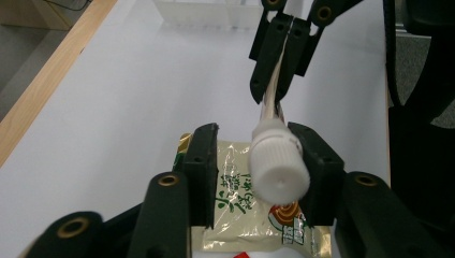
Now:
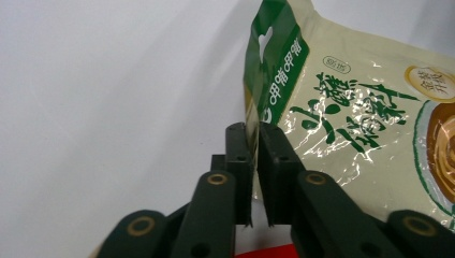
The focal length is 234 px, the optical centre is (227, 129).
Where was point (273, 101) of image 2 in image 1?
hidden
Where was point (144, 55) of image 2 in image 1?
[137, 193]
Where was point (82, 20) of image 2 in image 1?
[101, 184]
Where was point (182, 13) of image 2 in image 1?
[149, 162]
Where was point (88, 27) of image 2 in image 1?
[105, 186]
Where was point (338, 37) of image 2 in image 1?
[229, 149]
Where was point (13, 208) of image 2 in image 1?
out of view
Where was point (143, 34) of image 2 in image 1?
[133, 181]
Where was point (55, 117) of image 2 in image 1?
hidden
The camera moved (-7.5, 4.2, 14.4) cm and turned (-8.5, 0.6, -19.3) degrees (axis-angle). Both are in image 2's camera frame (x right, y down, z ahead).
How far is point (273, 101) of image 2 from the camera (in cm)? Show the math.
Same point in image 1: hidden, so can't triangulate
Depth by eye ≈ 11.5 cm
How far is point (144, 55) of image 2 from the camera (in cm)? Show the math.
Same point in image 1: (137, 193)
Lens distortion: small
Without the rotation = (137, 193) rotated by (8.5, -0.6, 19.3) degrees = (126, 125)
Parallax in y = 125 - 55 = 70 px
Pixels from centre = 125 - 129 = -4 px
Depth = (focal length * move down - pixels from centre * move ahead) / parallax = (234 * 4.2 - (-4) * 14.4) / 70 = (982.8 - (-57.6)) / 70 = 1040.4 / 70 = 14.9 cm
